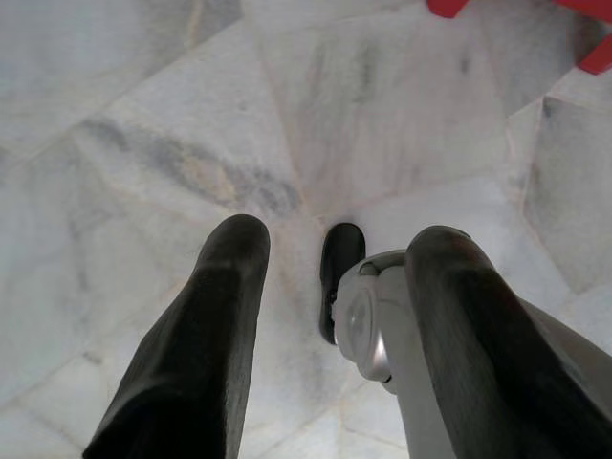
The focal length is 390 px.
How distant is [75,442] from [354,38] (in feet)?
2.718

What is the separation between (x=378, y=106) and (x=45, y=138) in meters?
0.565

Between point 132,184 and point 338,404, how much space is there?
508 millimetres

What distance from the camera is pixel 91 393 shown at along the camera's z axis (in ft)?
2.123

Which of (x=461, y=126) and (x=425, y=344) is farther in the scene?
(x=461, y=126)

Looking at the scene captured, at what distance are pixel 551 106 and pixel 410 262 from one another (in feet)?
2.432

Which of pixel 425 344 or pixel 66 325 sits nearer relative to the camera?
pixel 425 344

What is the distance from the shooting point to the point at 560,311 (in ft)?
2.232

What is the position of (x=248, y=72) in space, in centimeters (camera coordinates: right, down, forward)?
(-10.2, -27.0, 65.7)

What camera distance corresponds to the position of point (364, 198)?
661 mm

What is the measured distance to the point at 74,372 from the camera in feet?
2.122

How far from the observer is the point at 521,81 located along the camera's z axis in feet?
2.217

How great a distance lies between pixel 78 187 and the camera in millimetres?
650

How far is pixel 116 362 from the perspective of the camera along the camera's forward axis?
64.8 cm

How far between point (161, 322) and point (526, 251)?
2.411 ft

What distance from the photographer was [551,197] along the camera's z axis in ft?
2.229

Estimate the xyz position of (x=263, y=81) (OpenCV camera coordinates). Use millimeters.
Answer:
(-76, -254, 657)

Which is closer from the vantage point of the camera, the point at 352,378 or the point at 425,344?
the point at 425,344

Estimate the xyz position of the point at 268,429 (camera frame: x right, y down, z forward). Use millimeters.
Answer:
(-67, 334, 653)

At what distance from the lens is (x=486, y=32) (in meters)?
0.673

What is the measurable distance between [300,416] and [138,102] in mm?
596
